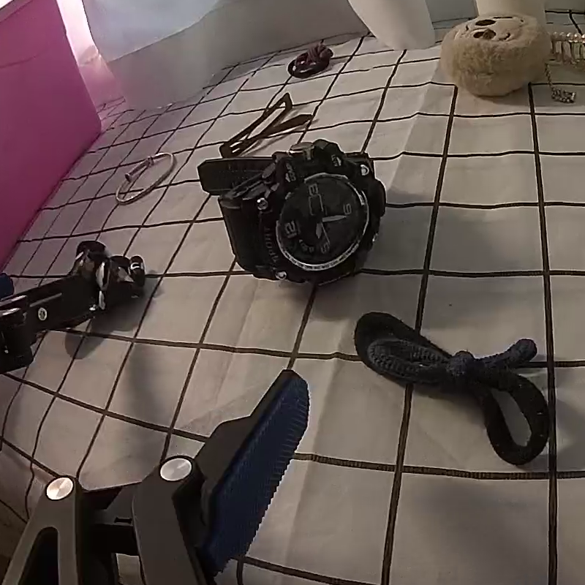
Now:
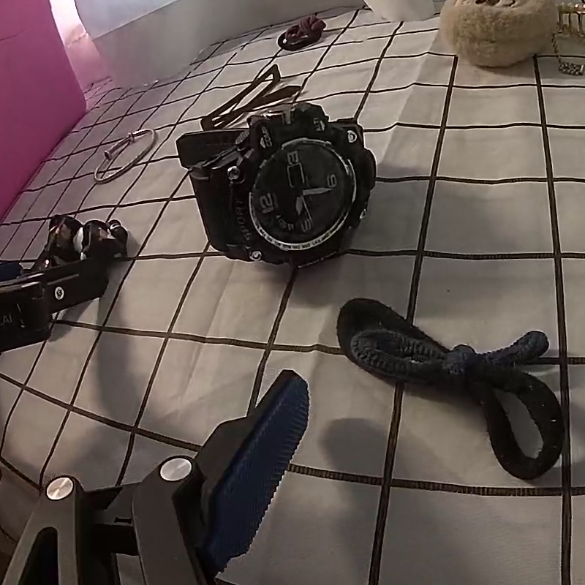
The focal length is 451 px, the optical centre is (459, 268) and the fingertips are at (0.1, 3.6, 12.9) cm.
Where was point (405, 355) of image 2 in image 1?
[414, 360]
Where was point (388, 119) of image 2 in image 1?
[395, 148]
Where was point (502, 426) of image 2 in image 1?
[498, 420]
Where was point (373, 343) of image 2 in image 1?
[387, 350]
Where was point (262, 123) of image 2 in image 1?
[286, 160]
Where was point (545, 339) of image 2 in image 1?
[533, 346]
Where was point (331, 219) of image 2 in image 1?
[347, 243]
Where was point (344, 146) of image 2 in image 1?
[358, 179]
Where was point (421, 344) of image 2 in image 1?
[428, 350]
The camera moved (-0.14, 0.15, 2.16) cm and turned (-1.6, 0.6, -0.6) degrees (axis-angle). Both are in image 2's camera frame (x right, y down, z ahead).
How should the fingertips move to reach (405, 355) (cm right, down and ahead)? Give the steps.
Same point in image 1: (414, 360)
Lens distortion: small
Without the rotation = (414, 360) rotated by (1.6, -0.6, 0.6) degrees = (409, 347)
Shift in y = 347 - 355 = -8 px, too small to triangulate
Estimated depth ~ 12.0 cm
Right of the camera = (x - centre x) * depth / focal length = (405 - 459) * 12.0 / 451 = -1.4 cm
Down from the camera = (y - centre y) * depth / focal length = (355 - 268) * 12.0 / 451 = 2.3 cm
From the fingertips = (right, down, depth) - fingertips = (-1.4, 2.3, 12.0) - (0.1, 3.6, 12.9) = (-1.5, -1.3, -0.9) cm
Would the fingertips close on that exact spot? maybe
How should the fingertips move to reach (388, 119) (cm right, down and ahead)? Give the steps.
Same point in image 1: (395, 148)
Lens distortion: too large to triangulate
Estimated depth ~ 21.5 cm
Right of the camera ~ -3.6 cm
Down from the camera ~ -7.5 cm
From the fingertips = (right, down, depth) - fingertips = (-3.6, -7.5, 21.5) - (0.1, 3.6, 12.9) = (-3.7, -11.1, 8.6) cm
Would the fingertips close on that exact spot? no
